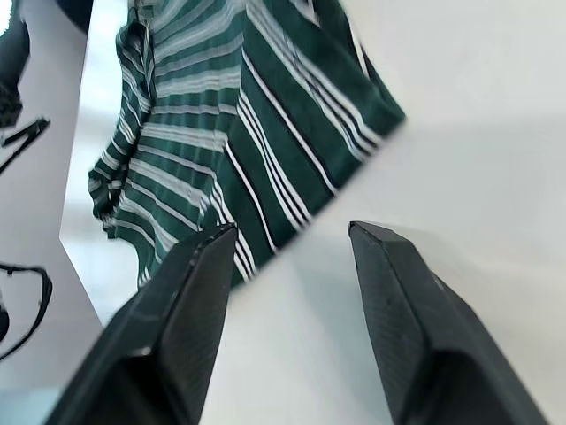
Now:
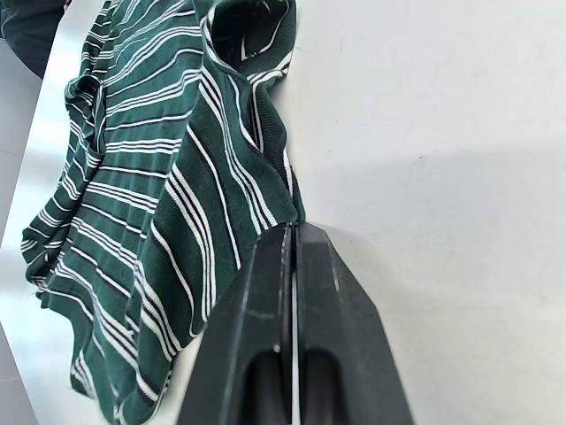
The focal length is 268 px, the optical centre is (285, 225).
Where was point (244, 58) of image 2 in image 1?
out of view
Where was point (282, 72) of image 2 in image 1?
out of view
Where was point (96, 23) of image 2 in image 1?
out of view
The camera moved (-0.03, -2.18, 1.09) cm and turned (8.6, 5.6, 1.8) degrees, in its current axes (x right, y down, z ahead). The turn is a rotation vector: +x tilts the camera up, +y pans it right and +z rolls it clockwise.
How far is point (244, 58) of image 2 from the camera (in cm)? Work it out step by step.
Same point in image 1: out of view, so can't triangulate
Estimated depth ≈ 13.3 cm
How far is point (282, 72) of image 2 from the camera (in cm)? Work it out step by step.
Same point in image 1: out of view, so can't triangulate
Estimated depth ≈ 12.2 cm
